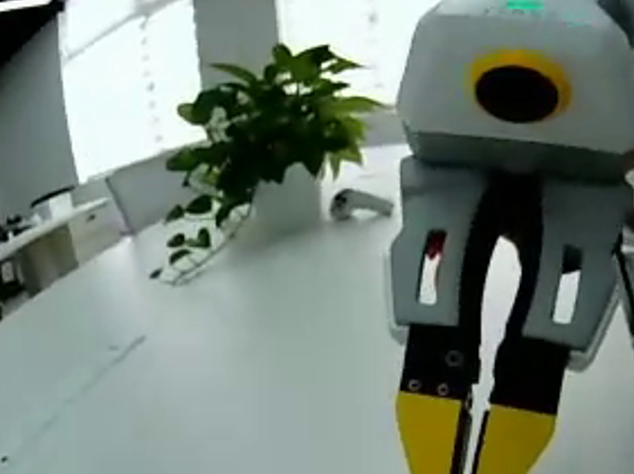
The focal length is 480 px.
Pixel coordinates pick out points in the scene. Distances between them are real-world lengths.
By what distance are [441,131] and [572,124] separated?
1.62 inches

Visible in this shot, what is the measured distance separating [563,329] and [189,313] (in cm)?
57.8

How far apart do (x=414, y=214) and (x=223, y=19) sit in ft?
10.023

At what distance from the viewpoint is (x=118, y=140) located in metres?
3.687

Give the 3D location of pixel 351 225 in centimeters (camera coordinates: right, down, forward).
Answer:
(6.4, -2.1, 87.6)

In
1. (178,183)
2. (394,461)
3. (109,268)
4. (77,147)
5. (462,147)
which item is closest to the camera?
(462,147)

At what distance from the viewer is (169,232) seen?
4.049 ft

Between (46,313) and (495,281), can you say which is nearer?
(495,281)

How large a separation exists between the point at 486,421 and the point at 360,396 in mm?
255

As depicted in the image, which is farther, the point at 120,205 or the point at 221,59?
the point at 221,59

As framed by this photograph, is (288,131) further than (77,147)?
No

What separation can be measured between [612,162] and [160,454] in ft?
1.246

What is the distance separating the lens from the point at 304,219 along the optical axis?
939mm

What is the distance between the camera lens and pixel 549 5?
4.09 inches

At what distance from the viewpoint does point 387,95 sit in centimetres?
253.4

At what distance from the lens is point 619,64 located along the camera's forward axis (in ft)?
0.336

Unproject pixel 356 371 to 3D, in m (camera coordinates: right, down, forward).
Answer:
(0.034, 0.119, 0.408)

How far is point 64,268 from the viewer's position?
10.122 feet

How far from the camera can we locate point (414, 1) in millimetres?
2313

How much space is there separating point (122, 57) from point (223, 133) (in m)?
3.162

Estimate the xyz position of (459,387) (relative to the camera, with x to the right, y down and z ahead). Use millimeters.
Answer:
(42, 45, 132)

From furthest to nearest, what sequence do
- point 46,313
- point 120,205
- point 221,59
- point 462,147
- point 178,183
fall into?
point 221,59
point 178,183
point 120,205
point 46,313
point 462,147

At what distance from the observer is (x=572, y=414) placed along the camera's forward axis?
0.933 feet
